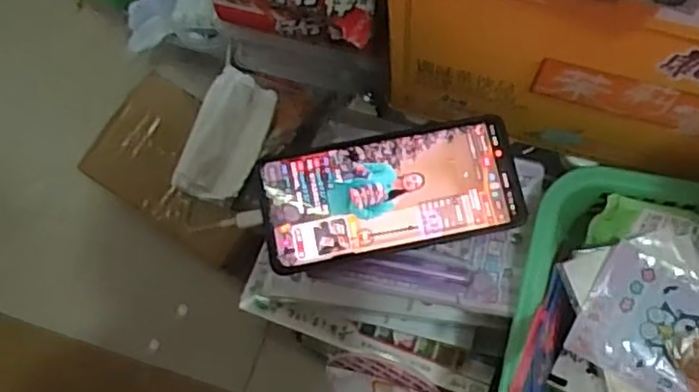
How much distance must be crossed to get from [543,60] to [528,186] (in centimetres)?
11.4

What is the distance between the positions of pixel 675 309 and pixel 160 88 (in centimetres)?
48.9

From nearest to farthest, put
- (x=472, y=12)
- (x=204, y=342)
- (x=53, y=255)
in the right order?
1. (x=472, y=12)
2. (x=204, y=342)
3. (x=53, y=255)

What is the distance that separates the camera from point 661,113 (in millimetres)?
364

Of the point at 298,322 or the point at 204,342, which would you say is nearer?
the point at 298,322

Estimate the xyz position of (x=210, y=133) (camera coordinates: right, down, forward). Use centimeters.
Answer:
(-9.4, -4.2, 46.1)

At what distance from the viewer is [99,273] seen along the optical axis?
711 millimetres

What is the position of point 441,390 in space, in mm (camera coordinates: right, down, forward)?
(78, 165, 564)

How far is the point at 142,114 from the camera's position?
64.8 centimetres

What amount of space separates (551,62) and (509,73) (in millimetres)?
31

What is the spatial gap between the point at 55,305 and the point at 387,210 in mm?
426

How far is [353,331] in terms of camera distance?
575 millimetres

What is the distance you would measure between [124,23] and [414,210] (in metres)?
0.37

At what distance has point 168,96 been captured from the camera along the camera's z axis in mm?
661

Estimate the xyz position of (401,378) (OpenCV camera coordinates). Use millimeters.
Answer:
(45, 156, 571)

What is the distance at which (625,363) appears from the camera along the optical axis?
40.7cm

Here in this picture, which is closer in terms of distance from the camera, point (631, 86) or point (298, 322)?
point (631, 86)

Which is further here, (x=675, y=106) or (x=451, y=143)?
(x=451, y=143)

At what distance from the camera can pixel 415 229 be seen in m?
0.42

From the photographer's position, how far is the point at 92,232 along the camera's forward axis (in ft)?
2.42

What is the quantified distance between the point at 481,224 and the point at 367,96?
0.17 m

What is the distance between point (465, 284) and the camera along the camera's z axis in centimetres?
42.2

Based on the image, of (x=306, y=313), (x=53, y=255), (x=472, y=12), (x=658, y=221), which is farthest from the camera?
(x=53, y=255)
